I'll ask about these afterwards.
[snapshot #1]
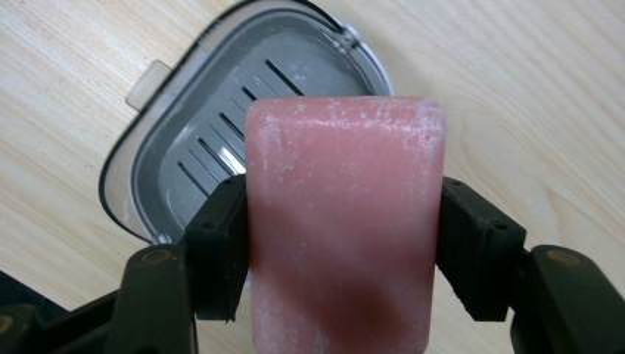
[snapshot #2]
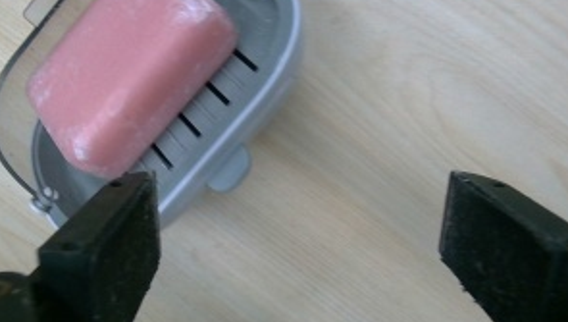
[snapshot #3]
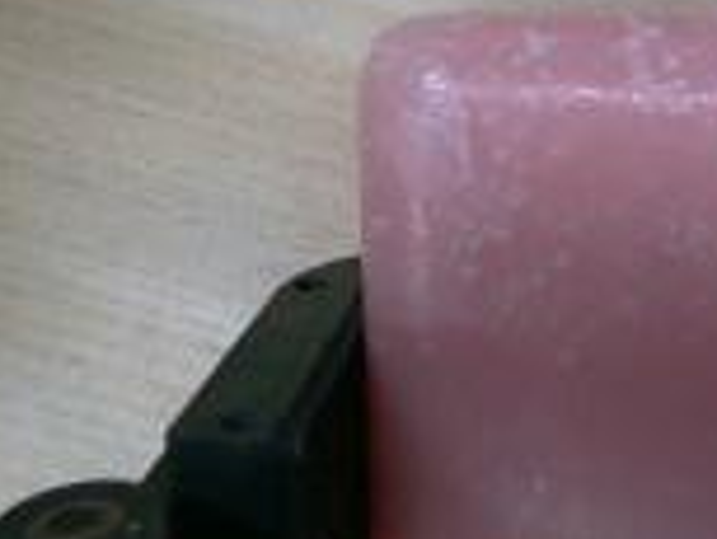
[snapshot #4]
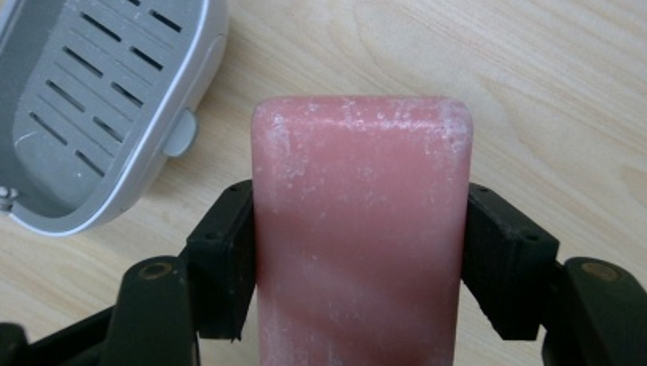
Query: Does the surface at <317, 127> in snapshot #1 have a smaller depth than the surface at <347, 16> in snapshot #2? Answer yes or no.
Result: Yes.
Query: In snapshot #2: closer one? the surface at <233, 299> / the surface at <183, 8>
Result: The surface at <183, 8>.
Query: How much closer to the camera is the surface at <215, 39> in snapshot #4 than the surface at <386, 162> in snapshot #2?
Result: 0.08 m.
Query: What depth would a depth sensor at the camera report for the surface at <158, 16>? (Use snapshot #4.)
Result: 0.14 m.
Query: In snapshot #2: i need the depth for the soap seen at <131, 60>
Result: 0.14 m.
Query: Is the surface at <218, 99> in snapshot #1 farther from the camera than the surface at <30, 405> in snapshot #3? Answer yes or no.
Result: Yes.
